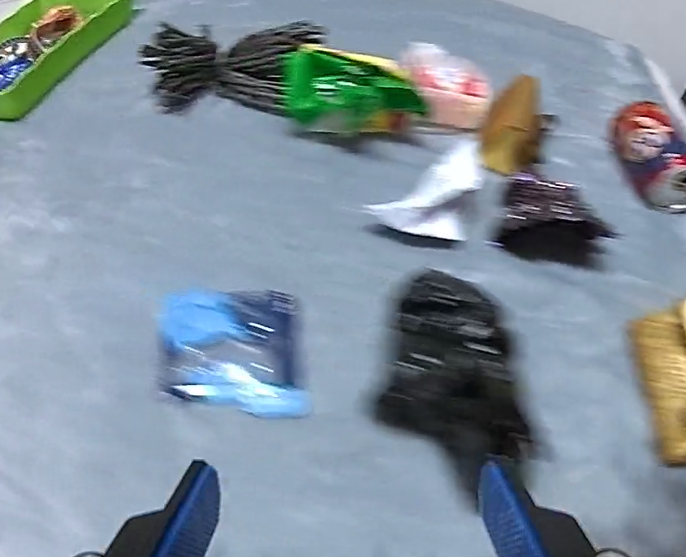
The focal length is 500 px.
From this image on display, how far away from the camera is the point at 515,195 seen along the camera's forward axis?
329 mm

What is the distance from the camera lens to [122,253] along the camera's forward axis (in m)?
0.30

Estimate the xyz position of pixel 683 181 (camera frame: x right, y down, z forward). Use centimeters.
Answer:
(28.8, -9.3, 34.9)

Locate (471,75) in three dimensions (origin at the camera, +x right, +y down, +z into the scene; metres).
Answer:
(0.104, -0.170, 0.381)

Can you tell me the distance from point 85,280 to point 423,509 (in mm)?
241

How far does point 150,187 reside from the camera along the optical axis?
33.9 cm

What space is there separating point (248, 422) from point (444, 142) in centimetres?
27.0

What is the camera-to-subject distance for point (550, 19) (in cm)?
60.6

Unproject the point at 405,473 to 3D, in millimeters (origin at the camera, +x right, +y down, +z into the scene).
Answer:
(31, 96, 232)

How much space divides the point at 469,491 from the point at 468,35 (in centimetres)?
50.2

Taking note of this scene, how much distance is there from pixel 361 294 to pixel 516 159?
17.1 centimetres

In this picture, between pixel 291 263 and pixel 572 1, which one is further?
pixel 572 1

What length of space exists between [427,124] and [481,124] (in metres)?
0.05

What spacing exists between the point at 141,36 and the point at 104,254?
330 millimetres

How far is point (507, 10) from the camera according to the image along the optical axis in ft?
1.97

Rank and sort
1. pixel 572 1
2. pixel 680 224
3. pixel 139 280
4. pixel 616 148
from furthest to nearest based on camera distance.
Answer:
pixel 572 1 → pixel 616 148 → pixel 680 224 → pixel 139 280

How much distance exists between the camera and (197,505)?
0.09m

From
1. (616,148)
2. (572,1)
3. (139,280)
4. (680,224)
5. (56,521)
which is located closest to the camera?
(56,521)

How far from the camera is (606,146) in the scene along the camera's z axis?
421 mm

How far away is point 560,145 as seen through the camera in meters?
0.41

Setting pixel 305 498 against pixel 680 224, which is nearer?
pixel 305 498

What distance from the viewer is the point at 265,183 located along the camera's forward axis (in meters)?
0.35
